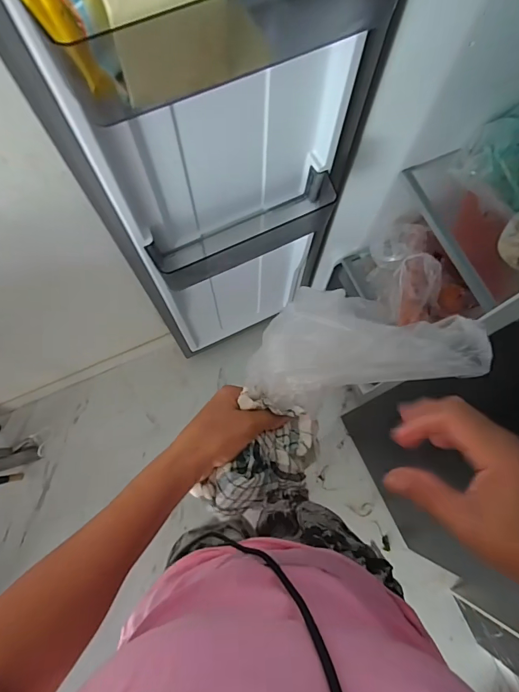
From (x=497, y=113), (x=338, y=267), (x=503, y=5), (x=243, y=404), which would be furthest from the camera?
(x=338, y=267)

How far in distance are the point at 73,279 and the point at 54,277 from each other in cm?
4.9

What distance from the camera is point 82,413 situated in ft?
4.159

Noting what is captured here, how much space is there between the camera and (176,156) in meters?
0.529

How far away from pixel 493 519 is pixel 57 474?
125.5 centimetres

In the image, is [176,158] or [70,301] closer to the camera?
[176,158]

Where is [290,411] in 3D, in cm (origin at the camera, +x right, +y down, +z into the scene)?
(3.0, 6.2, 39.4)

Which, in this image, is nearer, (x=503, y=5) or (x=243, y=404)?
(x=243, y=404)

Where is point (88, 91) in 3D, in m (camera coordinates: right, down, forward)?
(-0.139, -0.206, 0.335)

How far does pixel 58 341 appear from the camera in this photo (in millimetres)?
1229

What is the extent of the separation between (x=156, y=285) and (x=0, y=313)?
2.079 ft

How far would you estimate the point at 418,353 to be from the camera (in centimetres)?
33.1

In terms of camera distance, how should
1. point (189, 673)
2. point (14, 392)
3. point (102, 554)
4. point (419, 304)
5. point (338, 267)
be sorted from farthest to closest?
point (14, 392)
point (338, 267)
point (419, 304)
point (102, 554)
point (189, 673)

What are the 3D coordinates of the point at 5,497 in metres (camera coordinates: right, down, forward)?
(-0.732, 0.434, 1.181)

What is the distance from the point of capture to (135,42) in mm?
299

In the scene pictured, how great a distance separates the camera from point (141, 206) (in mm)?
561

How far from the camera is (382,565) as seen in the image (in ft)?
1.647

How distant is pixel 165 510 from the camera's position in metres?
0.344

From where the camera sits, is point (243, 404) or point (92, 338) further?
point (92, 338)

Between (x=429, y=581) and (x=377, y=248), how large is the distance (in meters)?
0.933

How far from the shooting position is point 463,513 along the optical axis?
0.867 ft

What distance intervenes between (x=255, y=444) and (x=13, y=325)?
1040mm

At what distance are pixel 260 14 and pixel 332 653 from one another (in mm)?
504
